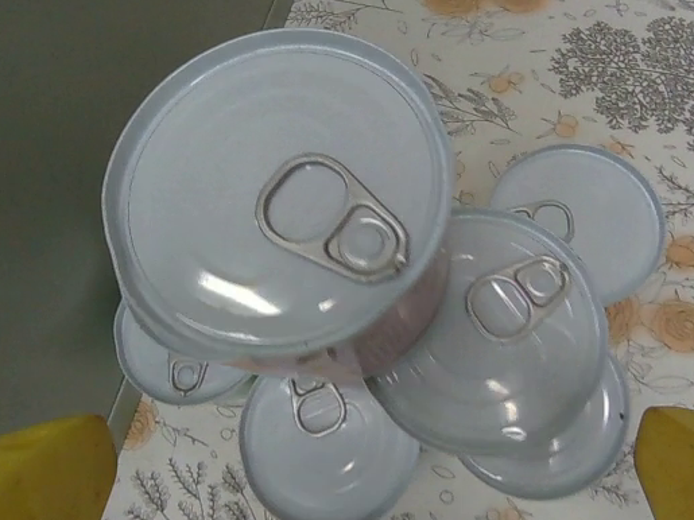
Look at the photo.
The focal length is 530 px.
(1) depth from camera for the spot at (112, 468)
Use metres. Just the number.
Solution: 0.097
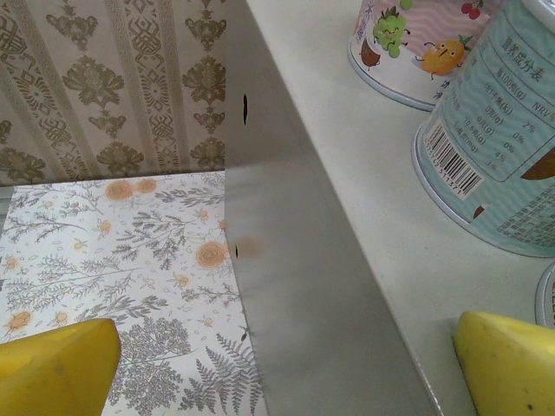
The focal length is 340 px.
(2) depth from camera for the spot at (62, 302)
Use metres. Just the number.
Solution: 0.417
